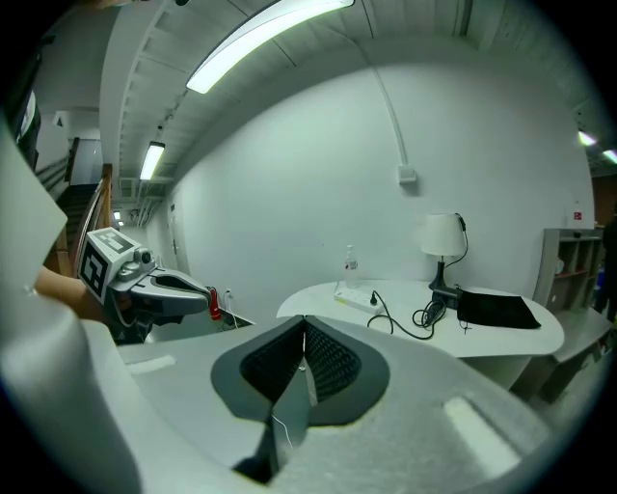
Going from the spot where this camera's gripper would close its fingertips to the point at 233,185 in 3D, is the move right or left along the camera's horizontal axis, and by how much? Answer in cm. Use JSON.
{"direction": "left", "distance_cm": 70.2}

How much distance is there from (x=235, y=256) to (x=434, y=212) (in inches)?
63.74

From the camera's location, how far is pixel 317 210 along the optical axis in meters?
0.906

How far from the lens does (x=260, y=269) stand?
1.241 m

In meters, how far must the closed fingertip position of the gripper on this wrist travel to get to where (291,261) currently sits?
0.968

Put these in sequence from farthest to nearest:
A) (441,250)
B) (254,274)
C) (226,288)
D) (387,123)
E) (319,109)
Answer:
(226,288) > (254,274) > (319,109) > (387,123) > (441,250)

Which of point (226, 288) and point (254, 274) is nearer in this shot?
point (254, 274)

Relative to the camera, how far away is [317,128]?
0.808m

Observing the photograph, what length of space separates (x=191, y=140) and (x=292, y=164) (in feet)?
7.047

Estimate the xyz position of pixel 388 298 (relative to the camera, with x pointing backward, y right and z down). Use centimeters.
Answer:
(-57.4, 36.1, 23.5)

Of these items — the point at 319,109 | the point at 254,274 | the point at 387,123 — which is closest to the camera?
the point at 387,123

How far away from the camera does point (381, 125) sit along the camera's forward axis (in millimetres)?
634

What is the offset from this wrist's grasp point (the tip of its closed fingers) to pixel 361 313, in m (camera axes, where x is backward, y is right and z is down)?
(-0.407, 0.214, 0.208)

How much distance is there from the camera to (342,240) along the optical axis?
2.827 feet

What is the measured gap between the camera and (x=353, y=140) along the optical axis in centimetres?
72.5

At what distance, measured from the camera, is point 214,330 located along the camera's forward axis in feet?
5.011

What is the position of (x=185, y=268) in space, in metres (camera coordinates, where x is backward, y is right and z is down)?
(-2.389, -2.422, 0.464)

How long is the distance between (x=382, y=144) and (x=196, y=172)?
7.541ft

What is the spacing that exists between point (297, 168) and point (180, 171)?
265.0 cm

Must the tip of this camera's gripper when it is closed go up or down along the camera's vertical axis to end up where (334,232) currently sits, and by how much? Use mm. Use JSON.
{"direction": "up", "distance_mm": 135}

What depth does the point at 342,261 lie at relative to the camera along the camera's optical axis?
882 mm

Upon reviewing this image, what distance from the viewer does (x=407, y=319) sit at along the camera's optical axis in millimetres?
412

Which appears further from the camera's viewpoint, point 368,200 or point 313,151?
point 313,151

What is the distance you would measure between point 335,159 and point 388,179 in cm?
33.2

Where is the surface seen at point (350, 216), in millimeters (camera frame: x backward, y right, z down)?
(-816, 250, -167)

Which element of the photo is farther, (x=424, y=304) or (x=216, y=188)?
(x=216, y=188)

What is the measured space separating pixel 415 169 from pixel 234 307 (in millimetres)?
2105
